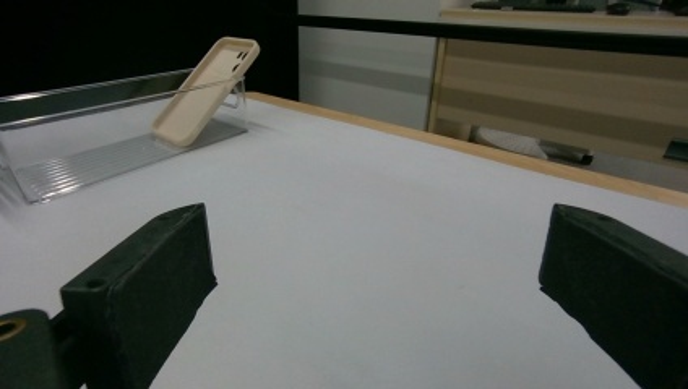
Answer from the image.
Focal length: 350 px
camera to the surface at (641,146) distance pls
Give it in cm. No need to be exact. 115 cm
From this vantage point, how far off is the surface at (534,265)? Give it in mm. 253 mm
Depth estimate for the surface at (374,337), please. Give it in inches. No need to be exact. 8 in
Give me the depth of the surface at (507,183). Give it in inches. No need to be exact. 14 in
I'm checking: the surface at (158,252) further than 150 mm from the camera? no
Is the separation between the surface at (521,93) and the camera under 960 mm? no
